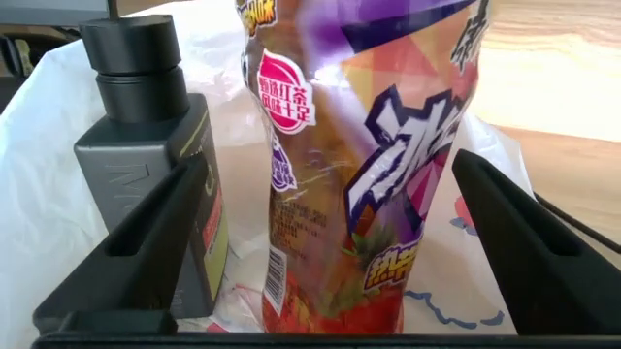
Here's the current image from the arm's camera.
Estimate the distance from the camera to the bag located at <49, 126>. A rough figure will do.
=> Approximately 166 mm.
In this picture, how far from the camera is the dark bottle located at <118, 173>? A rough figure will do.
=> Approximately 139 mm.
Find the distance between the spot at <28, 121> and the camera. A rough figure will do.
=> Approximately 157 mm.
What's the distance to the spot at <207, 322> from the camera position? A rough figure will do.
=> Approximately 176 mm.
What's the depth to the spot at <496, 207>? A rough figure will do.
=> Approximately 98 mm.
